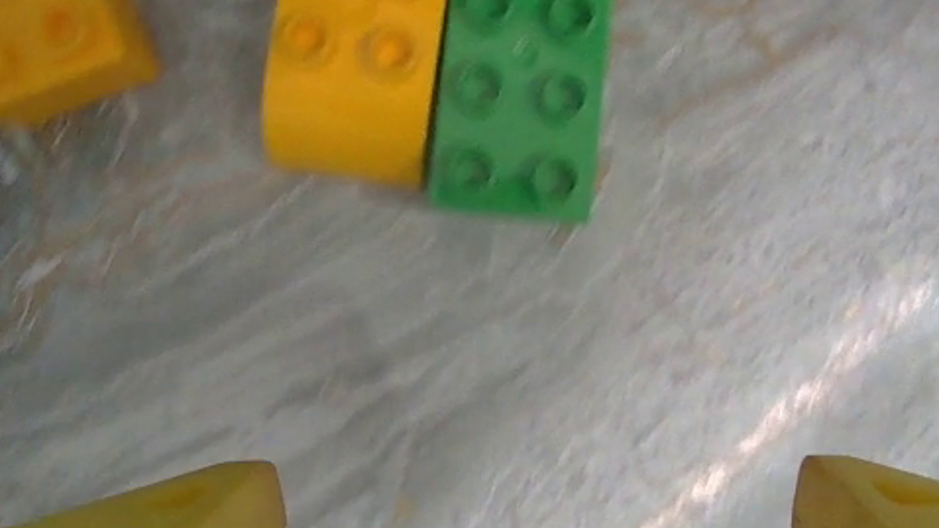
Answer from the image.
Question: If the arm was aimed at the green brick near (525, 57) but stopped at the yellow brick near (354, 26), on which side of its target did it miss, right or left?
1: left
2: right
Answer: 1

Question: If the arm adds an item to the left end of the row formed by the green brick near (525, 57) and the yellow brick near (354, 26), which one does it go next to, the green brick near (525, 57) or the yellow brick near (354, 26)?
1: the green brick
2: the yellow brick
Answer: 2

